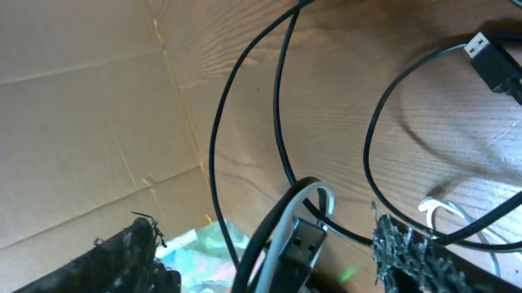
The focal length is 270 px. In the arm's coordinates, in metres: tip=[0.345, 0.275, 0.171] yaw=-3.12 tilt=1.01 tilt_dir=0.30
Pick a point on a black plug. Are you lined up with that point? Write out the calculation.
Black plug: at (495, 65)
Where the gripper would land if lowered straight down: (487, 107)
Gap right in the image ~ -0.007 m (as if seen from straight overhead; perspective puts the point's pixel right of the landing spot)
Gap up in the image ~ 0.026 m
Image right, in the arm's axes = (cos(yaw), sin(yaw)) = (cos(-3.12), sin(-3.12)) = (-1.000, -0.022)
Image up, in the arm's axes = (-sin(yaw), cos(yaw)) = (0.022, -1.000)
Move = gap right * image right + gap up * image up = -0.007 * (-1.000, -0.022) + 0.026 * (0.022, -1.000) = (0.008, -0.026) m
Target = tip + move = (0.345, 0.275) + (0.008, -0.026) = (0.353, 0.249) m
Length of the move = sqrt(0.008**2 + (-0.026)**2) = 0.027 m
Lined up (within 0.02 m)? 0.027 >= 0.02, so no
